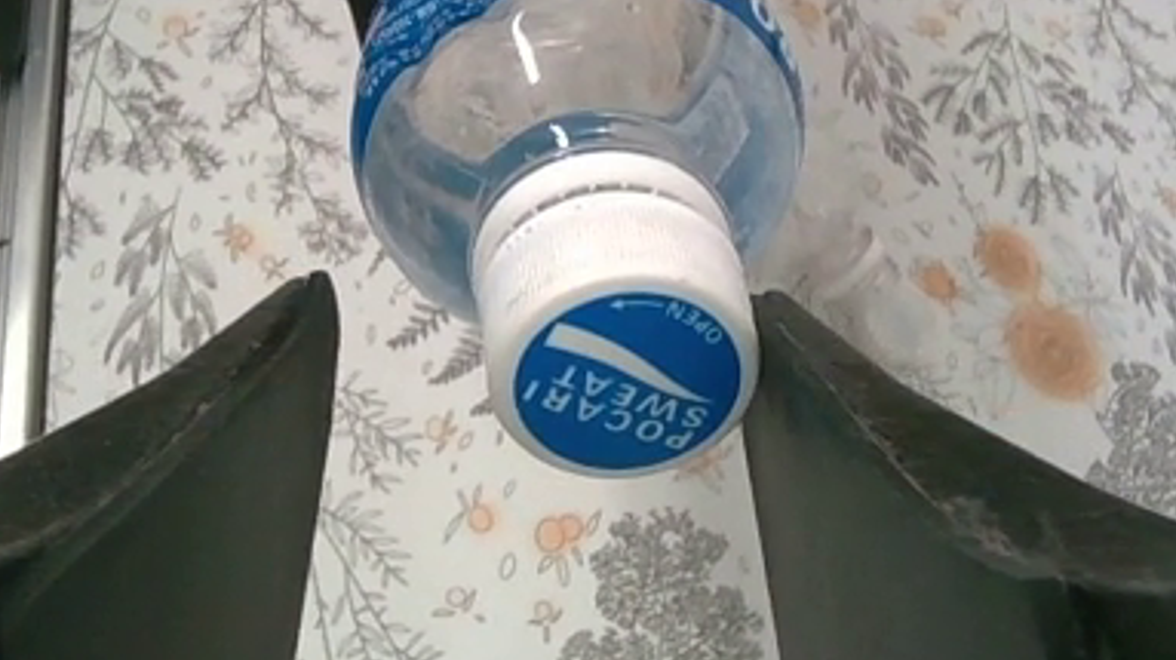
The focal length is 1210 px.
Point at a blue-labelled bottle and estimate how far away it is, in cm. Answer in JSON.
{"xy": [581, 93], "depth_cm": 15.0}
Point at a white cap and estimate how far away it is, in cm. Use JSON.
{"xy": [615, 314], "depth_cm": 12.5}
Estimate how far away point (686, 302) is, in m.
0.125
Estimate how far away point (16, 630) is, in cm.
6.1
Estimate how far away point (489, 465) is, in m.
0.412
